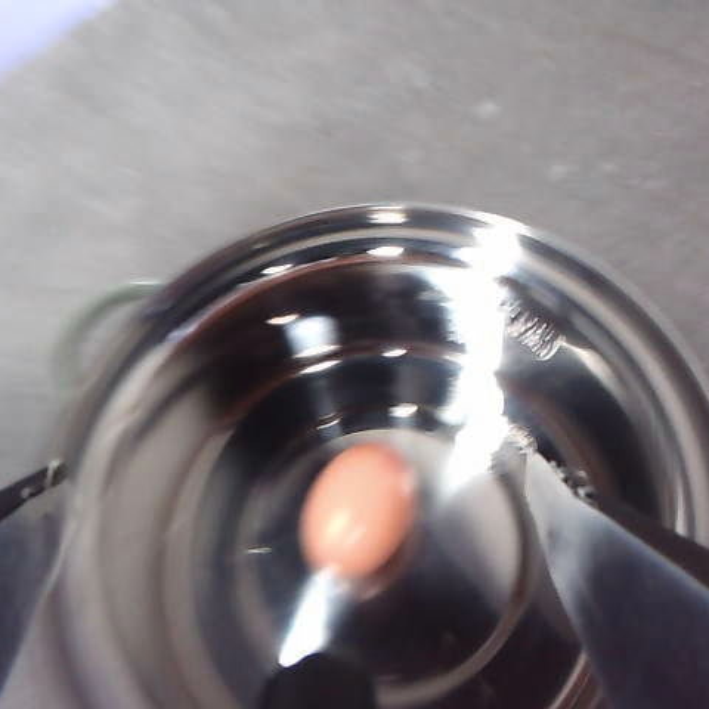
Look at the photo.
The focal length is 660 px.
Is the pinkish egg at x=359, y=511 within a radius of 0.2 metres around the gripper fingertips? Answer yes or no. yes
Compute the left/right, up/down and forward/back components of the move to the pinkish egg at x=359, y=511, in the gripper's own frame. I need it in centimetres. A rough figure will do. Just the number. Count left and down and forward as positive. -2, 9, 11
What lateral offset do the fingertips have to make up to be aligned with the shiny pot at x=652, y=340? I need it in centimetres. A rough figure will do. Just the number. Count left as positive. -12
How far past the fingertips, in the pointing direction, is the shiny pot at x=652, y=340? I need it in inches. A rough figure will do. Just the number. 4
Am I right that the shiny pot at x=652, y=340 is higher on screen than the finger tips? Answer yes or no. yes
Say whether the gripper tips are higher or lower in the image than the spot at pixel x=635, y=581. higher
